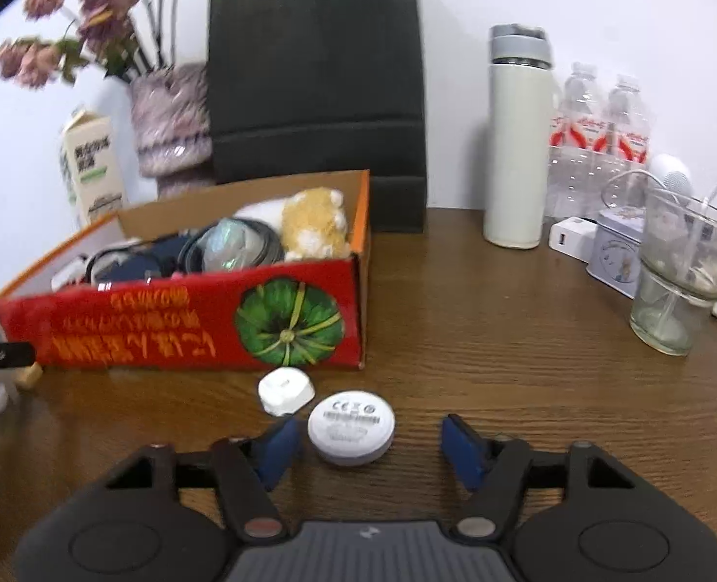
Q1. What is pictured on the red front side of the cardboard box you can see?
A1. It has a picture of a round green pumpkin with pale lines radiating from its centre, next to upside-down lettering.

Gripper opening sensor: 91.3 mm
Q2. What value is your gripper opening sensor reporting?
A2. 91.3 mm

Q3. depth of the white round disc at pixel (350, 433)
[meters]
A3. 0.157

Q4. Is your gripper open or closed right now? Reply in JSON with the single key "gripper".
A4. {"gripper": "open"}

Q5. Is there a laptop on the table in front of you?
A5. No, there is no laptop on the table.

Q6. If you stretched a string from the white round disc at pixel (350, 433) straight to the white flask at pixel (516, 145), how long would it be, in meters?
A6. 0.298

